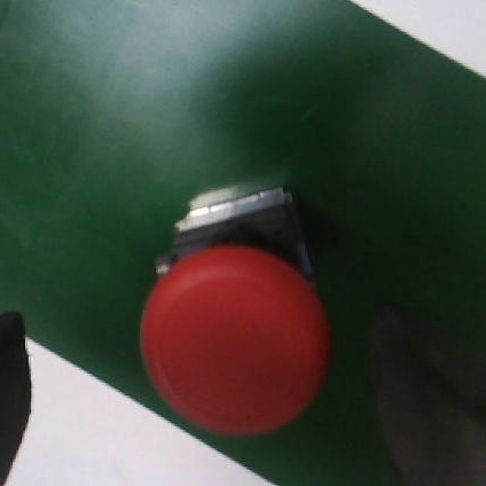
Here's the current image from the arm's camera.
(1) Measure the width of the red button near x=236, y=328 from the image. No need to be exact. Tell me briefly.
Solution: The real-world width of the red button near x=236, y=328 is close to 41 mm.
